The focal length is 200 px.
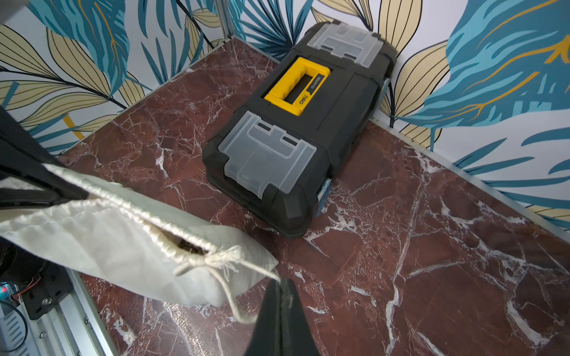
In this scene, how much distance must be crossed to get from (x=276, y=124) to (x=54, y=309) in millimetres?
540

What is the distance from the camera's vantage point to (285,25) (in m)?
0.583

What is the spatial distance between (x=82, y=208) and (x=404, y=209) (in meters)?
0.512

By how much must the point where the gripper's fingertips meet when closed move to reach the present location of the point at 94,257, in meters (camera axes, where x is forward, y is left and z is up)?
(0.056, 0.142, -0.008)

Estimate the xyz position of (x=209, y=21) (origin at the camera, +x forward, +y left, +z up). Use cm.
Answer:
(71.1, 25.1, 51.0)

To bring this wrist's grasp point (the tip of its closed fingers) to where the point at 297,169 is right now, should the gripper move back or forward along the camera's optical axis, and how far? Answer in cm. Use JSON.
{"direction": "forward", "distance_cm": 19.0}

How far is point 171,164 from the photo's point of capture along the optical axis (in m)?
0.512

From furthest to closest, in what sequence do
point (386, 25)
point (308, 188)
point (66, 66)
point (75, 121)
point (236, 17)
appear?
point (236, 17), point (75, 121), point (66, 66), point (386, 25), point (308, 188)

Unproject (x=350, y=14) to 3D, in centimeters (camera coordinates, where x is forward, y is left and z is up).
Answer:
(44.4, -15.7, 33.2)

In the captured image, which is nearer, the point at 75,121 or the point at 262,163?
the point at 262,163

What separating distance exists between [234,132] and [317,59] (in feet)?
0.702

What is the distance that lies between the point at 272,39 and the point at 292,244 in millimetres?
596

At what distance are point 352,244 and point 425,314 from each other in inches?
6.31

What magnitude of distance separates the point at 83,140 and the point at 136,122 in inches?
5.81

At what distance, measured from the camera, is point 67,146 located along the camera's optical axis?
1.982 ft

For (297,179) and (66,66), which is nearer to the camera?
(297,179)

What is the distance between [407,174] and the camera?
0.473 m

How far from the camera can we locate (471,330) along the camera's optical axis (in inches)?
13.64

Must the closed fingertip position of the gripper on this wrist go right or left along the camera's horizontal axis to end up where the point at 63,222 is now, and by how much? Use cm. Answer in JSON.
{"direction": "left", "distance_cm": 15.6}

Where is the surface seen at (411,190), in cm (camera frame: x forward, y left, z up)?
(45.7, -30.1, -3.3)

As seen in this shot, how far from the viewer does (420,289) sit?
1.228 ft

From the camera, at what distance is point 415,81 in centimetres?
44.1

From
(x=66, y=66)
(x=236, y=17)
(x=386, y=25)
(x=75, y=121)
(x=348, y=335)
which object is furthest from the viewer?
(x=236, y=17)

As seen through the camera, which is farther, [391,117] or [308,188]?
[391,117]

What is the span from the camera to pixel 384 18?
406 mm

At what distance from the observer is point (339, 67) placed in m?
0.370

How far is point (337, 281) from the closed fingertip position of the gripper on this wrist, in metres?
0.342
